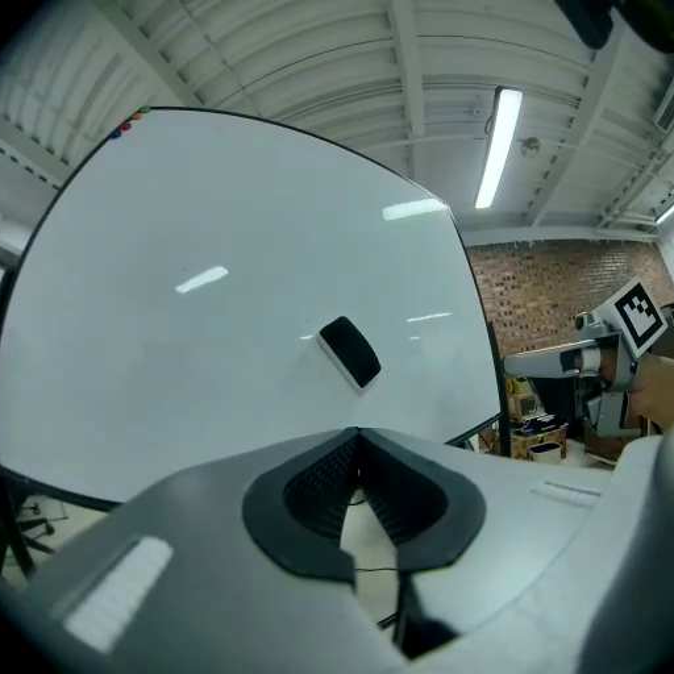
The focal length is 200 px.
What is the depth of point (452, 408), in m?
0.44
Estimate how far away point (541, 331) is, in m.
1.95
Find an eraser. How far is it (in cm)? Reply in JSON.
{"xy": [350, 352], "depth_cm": 30.2}
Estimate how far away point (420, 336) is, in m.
0.44
